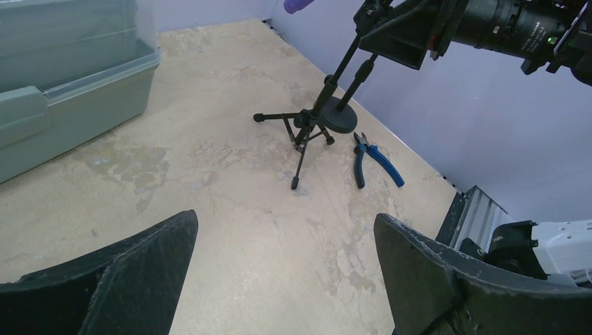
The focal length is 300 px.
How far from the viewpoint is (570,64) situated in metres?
0.309

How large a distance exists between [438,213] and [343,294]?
1.055 ft

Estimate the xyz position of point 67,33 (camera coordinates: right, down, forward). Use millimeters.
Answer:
(-237, -138, 303)

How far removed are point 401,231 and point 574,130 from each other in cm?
71.1

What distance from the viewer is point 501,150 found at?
689mm

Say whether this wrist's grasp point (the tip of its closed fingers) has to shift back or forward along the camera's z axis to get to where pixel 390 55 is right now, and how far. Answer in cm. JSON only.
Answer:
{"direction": "forward", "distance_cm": 21.1}

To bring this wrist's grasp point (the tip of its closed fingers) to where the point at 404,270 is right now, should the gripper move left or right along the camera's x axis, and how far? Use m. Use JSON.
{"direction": "right", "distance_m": 0.044}

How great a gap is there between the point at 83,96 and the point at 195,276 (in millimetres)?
250

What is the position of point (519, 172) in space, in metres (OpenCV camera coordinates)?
(0.506, 0.009, 0.688)

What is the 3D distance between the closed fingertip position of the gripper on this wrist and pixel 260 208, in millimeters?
332

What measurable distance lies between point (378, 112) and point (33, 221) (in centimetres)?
74.6

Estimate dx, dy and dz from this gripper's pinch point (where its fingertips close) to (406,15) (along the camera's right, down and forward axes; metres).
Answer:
(0.124, -0.192, 0.178)

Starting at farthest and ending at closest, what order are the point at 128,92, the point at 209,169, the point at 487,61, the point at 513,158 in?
1. the point at 513,158
2. the point at 487,61
3. the point at 209,169
4. the point at 128,92

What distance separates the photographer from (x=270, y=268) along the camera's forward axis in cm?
42.2

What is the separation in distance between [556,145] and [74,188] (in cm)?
86.2

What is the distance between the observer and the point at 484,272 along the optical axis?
0.253ft

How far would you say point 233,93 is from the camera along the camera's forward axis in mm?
612

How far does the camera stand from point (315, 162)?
1.922ft

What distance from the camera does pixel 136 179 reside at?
16.54 inches

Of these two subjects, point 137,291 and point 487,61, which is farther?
point 487,61

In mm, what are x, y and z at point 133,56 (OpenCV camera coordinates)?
(-219, -147, 393)

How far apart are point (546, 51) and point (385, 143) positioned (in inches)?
16.34

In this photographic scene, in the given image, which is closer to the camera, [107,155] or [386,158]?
[107,155]

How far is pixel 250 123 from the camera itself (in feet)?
1.902

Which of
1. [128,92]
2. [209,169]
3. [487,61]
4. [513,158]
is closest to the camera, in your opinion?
[128,92]

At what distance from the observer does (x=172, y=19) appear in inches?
25.22
